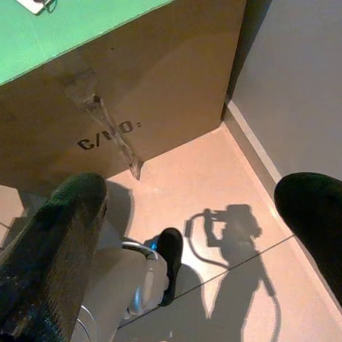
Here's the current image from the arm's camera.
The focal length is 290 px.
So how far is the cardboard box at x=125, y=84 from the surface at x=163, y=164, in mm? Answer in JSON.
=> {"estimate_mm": 378}
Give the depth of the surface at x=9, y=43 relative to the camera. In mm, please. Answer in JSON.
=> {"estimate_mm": 306}
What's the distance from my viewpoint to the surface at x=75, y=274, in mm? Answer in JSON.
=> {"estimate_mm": 71}
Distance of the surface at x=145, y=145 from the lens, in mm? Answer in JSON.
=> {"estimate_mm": 662}
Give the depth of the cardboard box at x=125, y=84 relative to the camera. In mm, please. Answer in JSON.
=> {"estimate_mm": 406}
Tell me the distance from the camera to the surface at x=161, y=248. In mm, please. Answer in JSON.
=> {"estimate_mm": 682}
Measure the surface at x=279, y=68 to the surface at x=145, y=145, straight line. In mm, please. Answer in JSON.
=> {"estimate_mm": 336}
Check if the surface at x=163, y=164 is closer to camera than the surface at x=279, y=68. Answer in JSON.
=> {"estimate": false}
